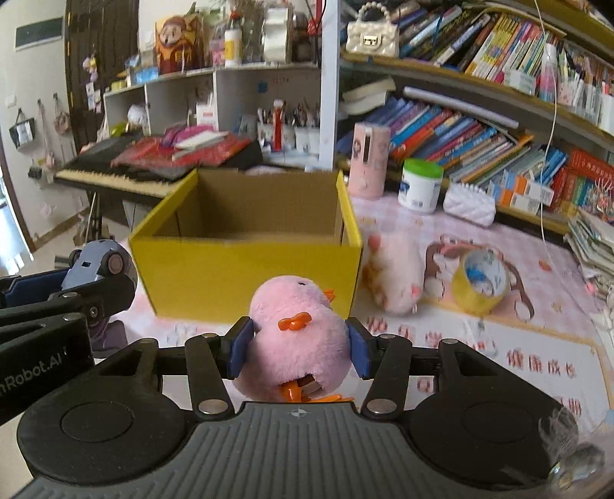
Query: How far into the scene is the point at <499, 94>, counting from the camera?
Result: 506 millimeters
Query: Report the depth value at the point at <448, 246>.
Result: 477 millimeters
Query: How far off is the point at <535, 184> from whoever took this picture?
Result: 502 millimeters
